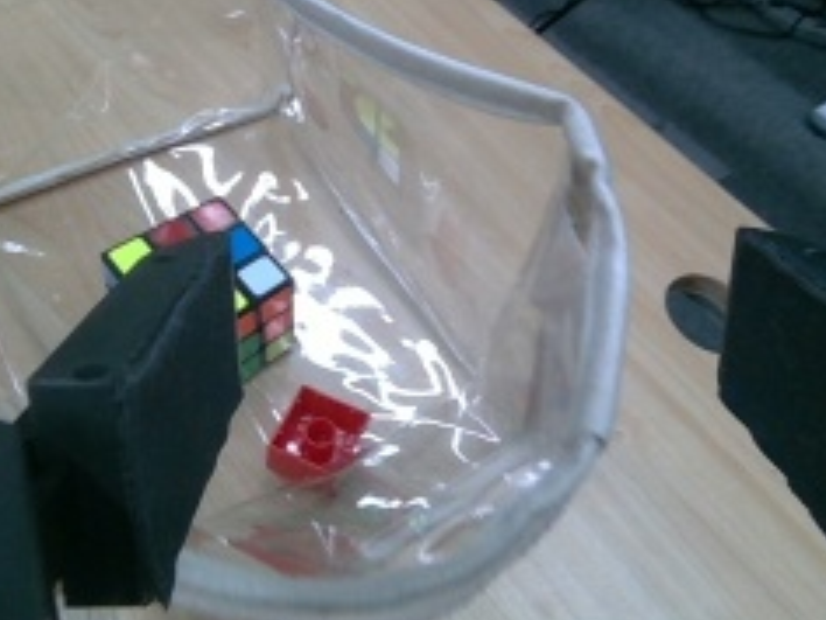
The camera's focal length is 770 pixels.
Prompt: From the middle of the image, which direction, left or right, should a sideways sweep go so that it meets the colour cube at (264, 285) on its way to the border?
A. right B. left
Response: B

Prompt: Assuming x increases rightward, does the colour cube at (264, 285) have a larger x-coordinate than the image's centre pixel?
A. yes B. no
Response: B

